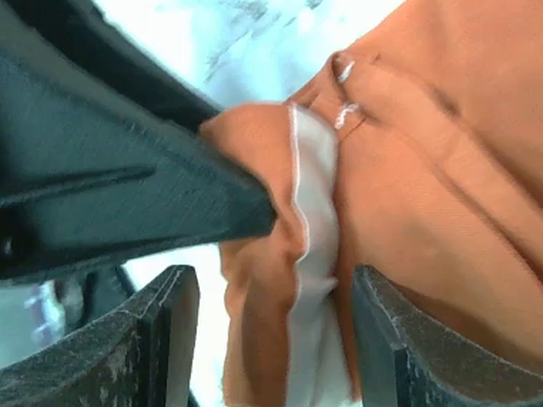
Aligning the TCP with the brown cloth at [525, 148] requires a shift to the right.
